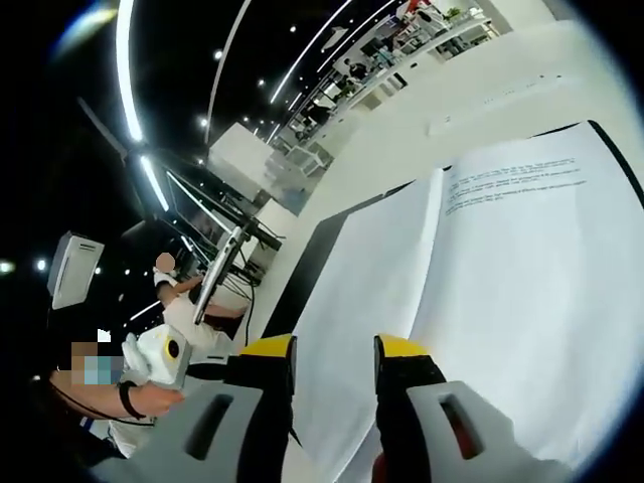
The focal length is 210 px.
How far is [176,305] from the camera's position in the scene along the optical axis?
50.40 inches

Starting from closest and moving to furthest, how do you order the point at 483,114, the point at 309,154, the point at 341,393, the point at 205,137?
the point at 341,393 < the point at 483,114 < the point at 309,154 < the point at 205,137

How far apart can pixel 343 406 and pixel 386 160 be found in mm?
375

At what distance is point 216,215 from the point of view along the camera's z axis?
463mm

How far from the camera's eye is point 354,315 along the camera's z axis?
19.2cm

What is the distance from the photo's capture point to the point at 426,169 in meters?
0.24

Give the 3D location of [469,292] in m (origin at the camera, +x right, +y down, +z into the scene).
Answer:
(0.087, 0.029, 0.110)

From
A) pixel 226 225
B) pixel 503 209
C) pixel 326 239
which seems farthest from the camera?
pixel 226 225

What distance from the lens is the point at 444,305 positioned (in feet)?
0.40

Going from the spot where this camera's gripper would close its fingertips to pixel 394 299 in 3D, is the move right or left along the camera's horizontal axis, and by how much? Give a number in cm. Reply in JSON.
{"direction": "right", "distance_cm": 4.8}

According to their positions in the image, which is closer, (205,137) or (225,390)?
(225,390)

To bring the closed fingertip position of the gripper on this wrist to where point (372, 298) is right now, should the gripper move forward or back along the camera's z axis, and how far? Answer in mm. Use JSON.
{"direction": "forward", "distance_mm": 61}

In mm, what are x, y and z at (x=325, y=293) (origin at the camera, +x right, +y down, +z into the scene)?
(-5, 59, 261)

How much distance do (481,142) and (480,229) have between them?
13.7 centimetres

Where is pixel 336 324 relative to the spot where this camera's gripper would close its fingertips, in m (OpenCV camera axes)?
(0.003, 0.018, 0.080)

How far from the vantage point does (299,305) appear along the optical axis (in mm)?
302

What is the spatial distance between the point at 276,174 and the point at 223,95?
2.09 meters

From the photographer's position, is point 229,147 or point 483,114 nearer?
point 483,114

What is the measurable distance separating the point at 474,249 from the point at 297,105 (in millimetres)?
5469

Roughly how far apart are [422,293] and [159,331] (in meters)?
0.27

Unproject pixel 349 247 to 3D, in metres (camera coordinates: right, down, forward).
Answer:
(0.026, 0.001, 0.283)

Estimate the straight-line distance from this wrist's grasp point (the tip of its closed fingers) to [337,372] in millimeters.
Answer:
60

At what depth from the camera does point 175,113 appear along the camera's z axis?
2262 millimetres

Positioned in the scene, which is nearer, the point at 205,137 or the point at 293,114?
the point at 205,137

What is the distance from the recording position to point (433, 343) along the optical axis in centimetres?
11.1

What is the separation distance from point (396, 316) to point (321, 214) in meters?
0.35

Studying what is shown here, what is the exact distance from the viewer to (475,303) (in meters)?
0.10
